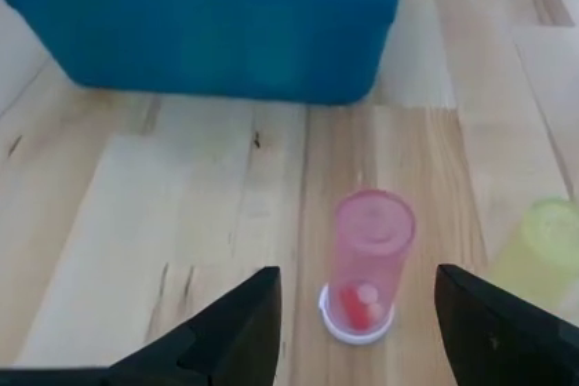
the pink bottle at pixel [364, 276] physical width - 0.02m
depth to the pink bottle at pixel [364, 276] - 0.13m
